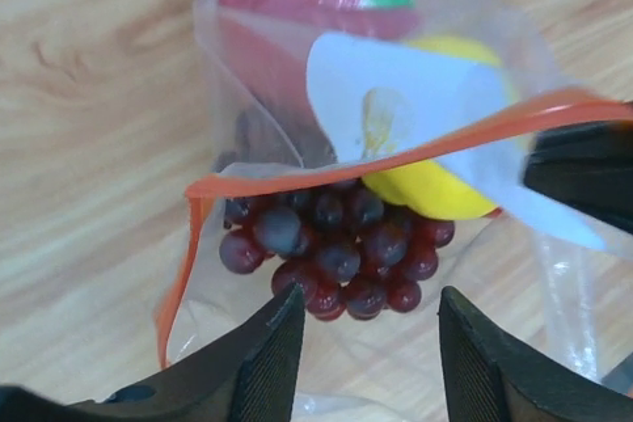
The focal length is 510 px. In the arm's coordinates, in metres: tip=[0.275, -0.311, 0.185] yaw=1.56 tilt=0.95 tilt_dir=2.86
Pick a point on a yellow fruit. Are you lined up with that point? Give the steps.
Yellow fruit: at (448, 198)
Where the gripper would land, going straight down: (307, 281)
Gap right in the picture ≈ 0.046 m
Gap up in the picture ≈ 0.034 m
Picture right, in the arm's axes = (cos(yaw), sin(yaw)) = (cos(1.56), sin(1.56)) = (0.011, 1.000)
Picture up, in the arm's axes = (-sin(yaw), cos(yaw)) = (-1.000, 0.011)
Move = gap right × picture right + gap up × picture up = 0.046 × (0.011, 1.000) + 0.034 × (-1.000, 0.011) = (-0.033, 0.046) m
Target = tip + move = (0.275, -0.311) + (-0.033, 0.046) = (0.242, -0.265) m
Distance to move = √((-0.033)² + 0.046²) = 0.057 m
Lined up (within 0.02 m)? 0.057 ≥ 0.02, so no
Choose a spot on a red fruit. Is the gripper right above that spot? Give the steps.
Red fruit: at (420, 265)
Where the gripper would land, going straight down: (307, 281)
Gap right in the picture ≈ 0.059 m
Gap up in the picture ≈ 0.007 m
Picture right, in the arm's axes = (cos(yaw), sin(yaw)) = (cos(1.56), sin(1.56)) = (0.011, 1.000)
Picture up, in the arm's axes = (-sin(yaw), cos(yaw)) = (-1.000, 0.011)
Move = gap right × picture right + gap up × picture up = 0.059 × (0.011, 1.000) + 0.007 × (-1.000, 0.011) = (-0.006, 0.059) m
Target = tip + move = (0.275, -0.311) + (-0.006, 0.059) = (0.269, -0.252) m
Distance to move = √((-0.006)² + 0.059²) = 0.059 m
Lined up (within 0.02 m)? 0.059 ≥ 0.02, so no
